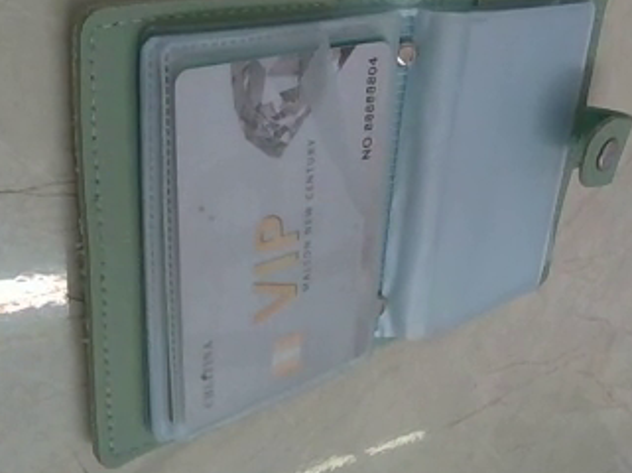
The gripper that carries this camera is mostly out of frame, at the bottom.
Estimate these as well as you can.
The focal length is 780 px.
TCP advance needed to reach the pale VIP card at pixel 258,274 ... 7.7 cm
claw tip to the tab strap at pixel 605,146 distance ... 14.9 cm
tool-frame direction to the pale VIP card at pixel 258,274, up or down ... down
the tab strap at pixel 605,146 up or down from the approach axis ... down
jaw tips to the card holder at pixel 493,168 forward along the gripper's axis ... 12.4 cm
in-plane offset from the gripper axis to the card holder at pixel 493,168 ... right: 3.8 cm, down: 2.5 cm
